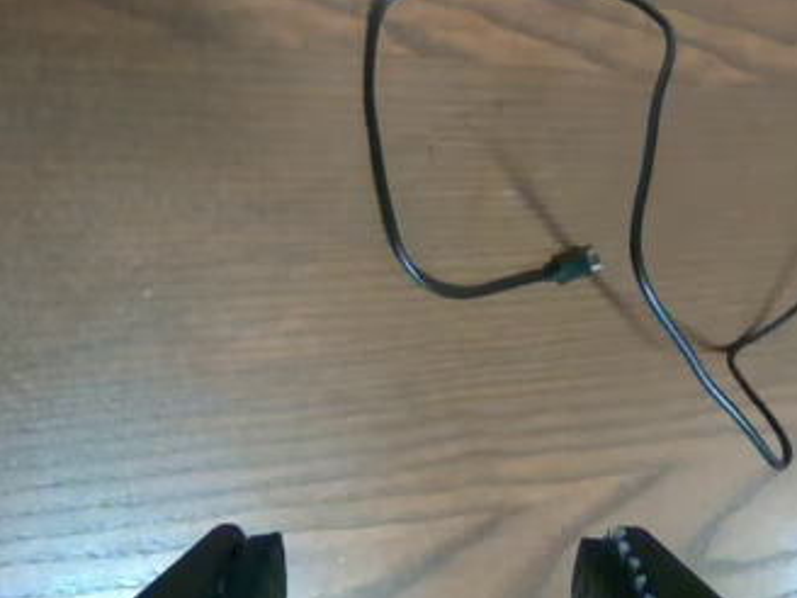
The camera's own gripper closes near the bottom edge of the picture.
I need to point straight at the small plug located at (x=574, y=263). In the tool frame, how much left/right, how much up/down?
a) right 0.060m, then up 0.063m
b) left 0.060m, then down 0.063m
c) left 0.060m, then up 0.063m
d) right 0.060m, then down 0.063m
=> d
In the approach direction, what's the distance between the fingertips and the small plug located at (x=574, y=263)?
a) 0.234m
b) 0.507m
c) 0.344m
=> a
